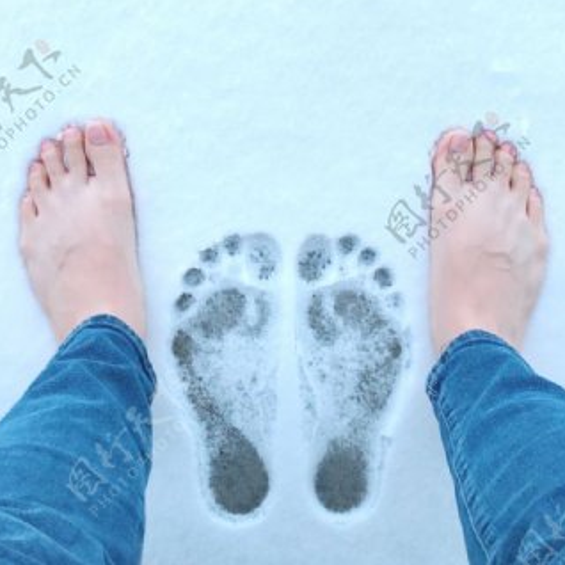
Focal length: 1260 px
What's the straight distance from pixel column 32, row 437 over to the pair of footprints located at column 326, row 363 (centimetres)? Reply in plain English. distance from pixel column 32, row 437 to the pair of footprints located at column 326, row 363 is roughly 26.9 centimetres
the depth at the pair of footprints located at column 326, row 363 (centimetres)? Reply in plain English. The pair of footprints located at column 326, row 363 lies at roughly 105.3 centimetres from the camera.
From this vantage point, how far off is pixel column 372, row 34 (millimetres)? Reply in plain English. The estimated depth of pixel column 372, row 34 from the camera is 1027 millimetres.
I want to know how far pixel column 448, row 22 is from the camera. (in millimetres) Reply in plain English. From the lens, pixel column 448, row 22 is about 1029 millimetres away.
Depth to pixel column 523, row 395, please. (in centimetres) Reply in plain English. The camera is separated from pixel column 523, row 395 by 93.2 centimetres.
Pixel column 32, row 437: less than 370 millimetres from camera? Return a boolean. False
